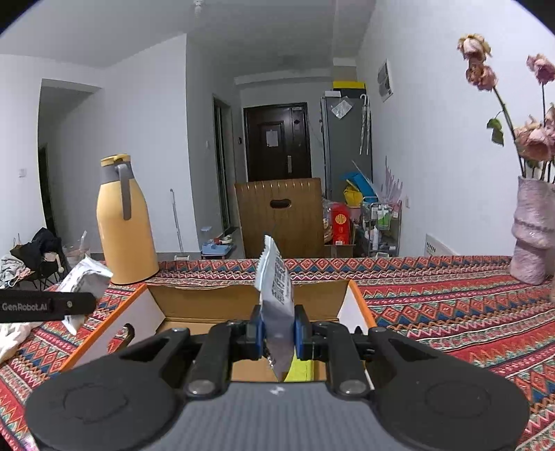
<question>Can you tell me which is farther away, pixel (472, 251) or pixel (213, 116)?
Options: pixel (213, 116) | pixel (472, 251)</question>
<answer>pixel (213, 116)</answer>
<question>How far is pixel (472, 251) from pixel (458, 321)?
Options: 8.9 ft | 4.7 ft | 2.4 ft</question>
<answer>2.4 ft</answer>
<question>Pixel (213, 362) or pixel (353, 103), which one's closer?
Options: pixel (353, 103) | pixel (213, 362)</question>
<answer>pixel (213, 362)</answer>
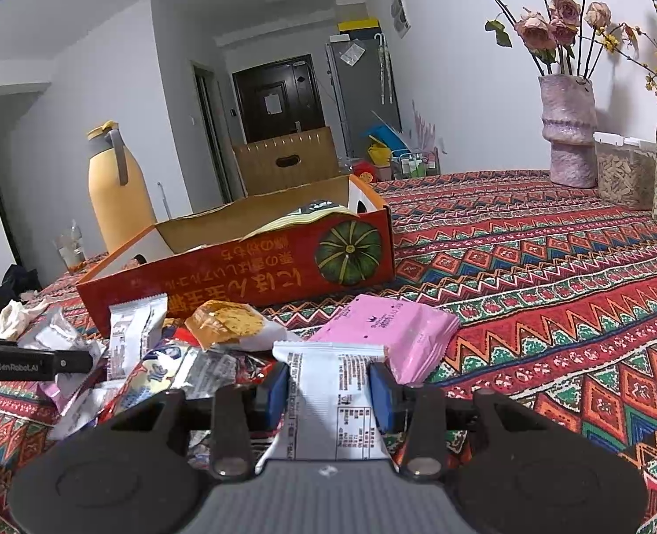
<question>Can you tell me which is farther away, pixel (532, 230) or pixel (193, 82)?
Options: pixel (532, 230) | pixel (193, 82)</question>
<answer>pixel (193, 82)</answer>
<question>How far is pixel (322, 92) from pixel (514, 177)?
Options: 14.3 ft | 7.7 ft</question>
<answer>14.3 ft</answer>
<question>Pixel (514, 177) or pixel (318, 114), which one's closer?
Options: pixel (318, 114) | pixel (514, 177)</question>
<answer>pixel (514, 177)</answer>
